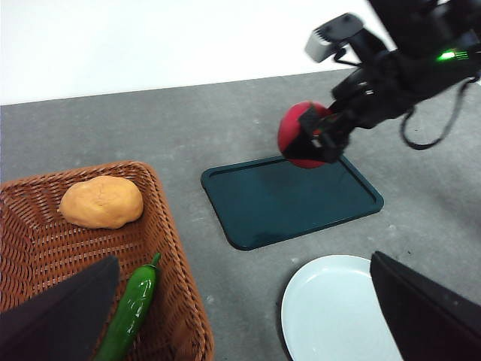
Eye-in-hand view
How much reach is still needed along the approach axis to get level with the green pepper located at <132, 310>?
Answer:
17.1 cm or so.
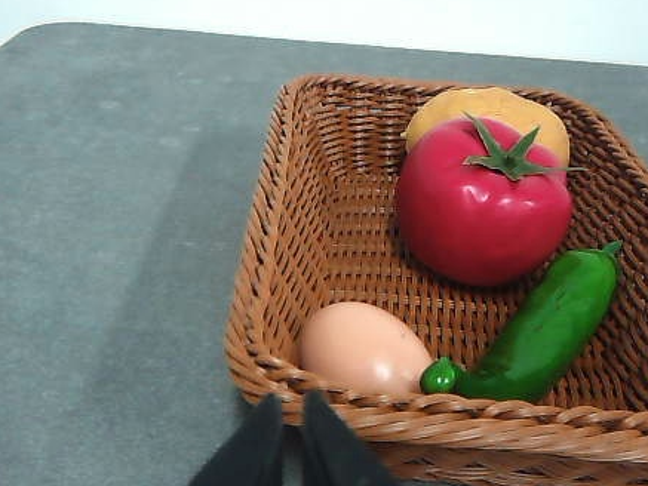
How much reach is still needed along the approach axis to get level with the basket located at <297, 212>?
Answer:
20.3 cm or so.
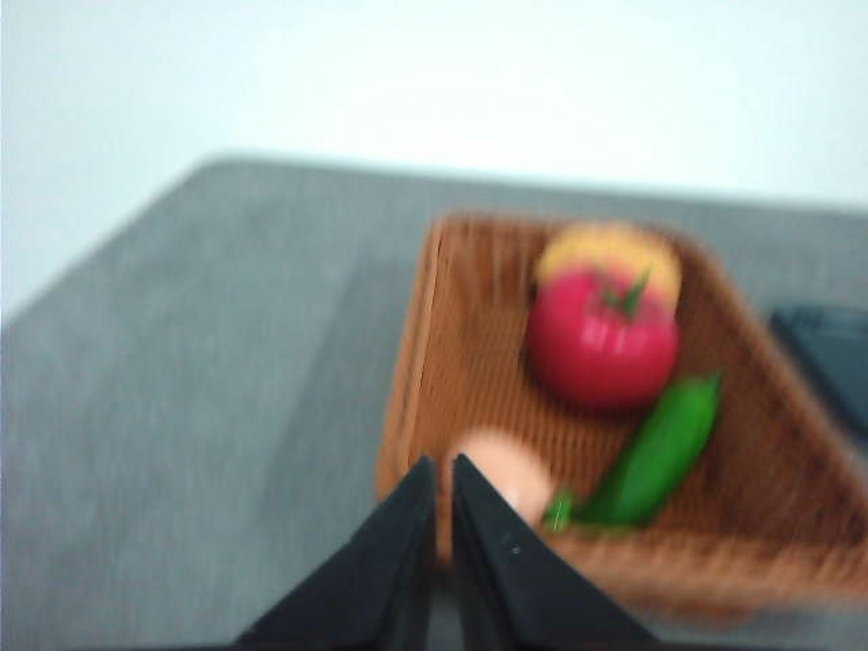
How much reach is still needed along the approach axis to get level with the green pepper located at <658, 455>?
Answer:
14.3 cm or so.
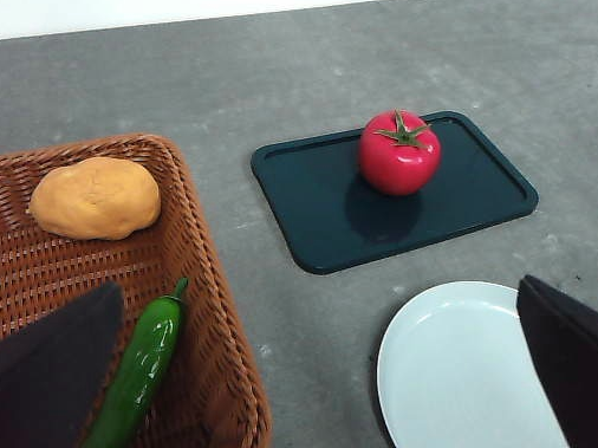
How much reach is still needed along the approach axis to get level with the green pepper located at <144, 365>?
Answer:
17.3 cm or so.
